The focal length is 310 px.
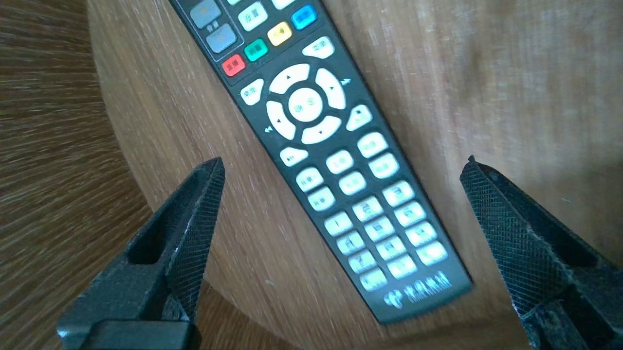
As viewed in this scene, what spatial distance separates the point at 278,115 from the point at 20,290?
0.101 meters

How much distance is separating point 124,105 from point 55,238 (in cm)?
6.6

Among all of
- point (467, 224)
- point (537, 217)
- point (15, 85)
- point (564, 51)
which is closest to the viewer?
point (537, 217)

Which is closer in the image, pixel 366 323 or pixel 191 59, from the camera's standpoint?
pixel 191 59

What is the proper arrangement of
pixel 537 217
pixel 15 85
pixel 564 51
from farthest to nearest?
pixel 564 51
pixel 15 85
pixel 537 217

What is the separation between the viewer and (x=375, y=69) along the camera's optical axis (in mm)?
134

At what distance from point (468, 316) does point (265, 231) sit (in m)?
0.123

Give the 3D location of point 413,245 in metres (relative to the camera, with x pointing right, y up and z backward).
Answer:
(0.044, -0.030, -0.137)

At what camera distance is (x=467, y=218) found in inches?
6.11

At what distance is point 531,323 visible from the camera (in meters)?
0.076

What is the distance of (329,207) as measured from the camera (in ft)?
0.446

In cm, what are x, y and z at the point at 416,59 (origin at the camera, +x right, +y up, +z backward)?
(4.4, 4.9, -13.2)

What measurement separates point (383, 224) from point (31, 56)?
14.7 centimetres

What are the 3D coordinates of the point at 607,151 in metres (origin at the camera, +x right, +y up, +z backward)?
(0.133, 0.011, -0.141)

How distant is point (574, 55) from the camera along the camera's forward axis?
0.128 meters

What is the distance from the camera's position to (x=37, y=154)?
0.111m

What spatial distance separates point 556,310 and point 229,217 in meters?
0.136

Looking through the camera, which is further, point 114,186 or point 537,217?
point 114,186

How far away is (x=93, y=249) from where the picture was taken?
0.124 metres

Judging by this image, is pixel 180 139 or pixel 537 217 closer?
pixel 537 217

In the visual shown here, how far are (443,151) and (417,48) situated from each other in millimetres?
47

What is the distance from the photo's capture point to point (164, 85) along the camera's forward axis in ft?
0.468

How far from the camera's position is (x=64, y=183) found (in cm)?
12.0
